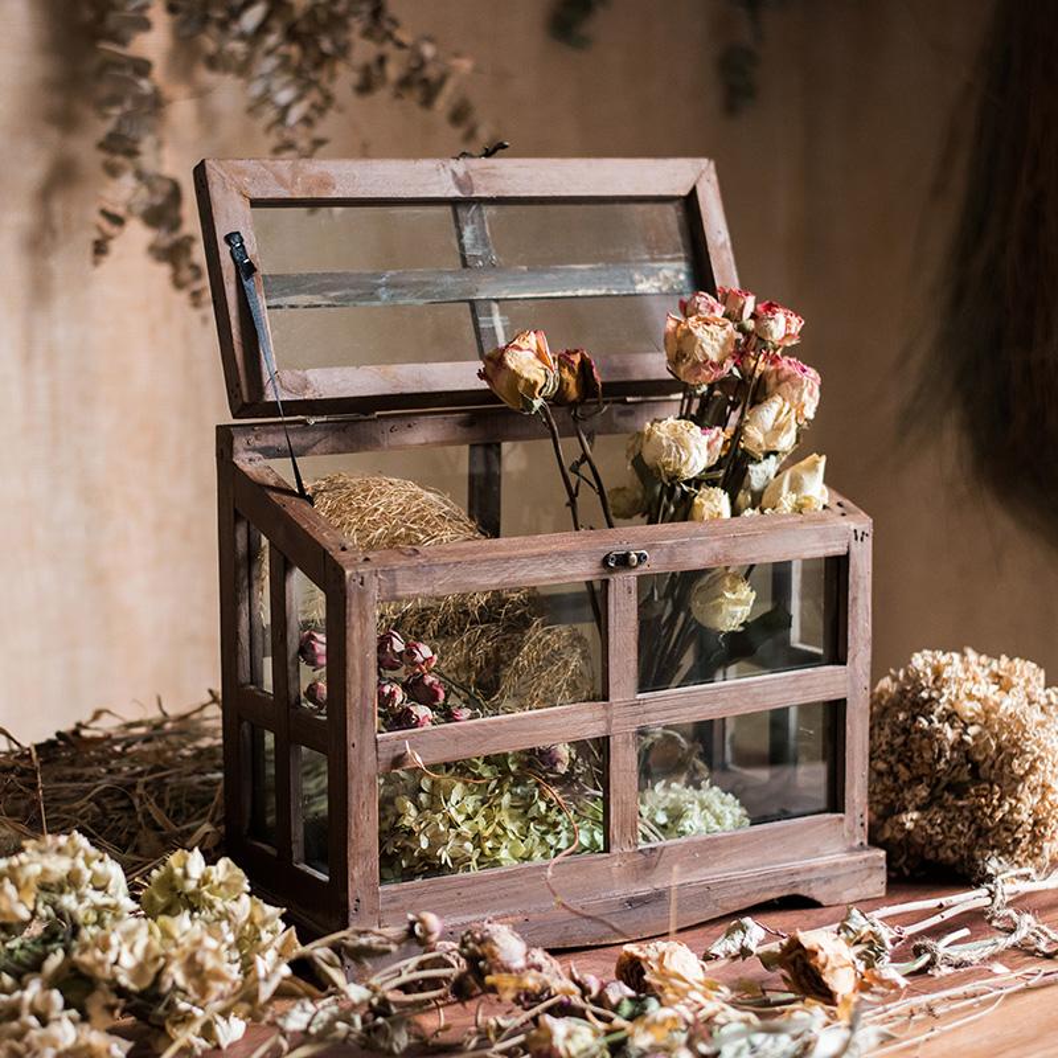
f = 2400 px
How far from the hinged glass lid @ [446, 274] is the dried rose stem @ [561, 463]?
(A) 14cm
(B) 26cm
(A) 14cm
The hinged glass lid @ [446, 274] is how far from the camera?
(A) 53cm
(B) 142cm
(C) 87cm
(B) 142cm
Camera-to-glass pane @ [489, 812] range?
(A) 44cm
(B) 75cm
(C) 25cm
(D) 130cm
(D) 130cm
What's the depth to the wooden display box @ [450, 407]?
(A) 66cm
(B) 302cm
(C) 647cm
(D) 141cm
(D) 141cm
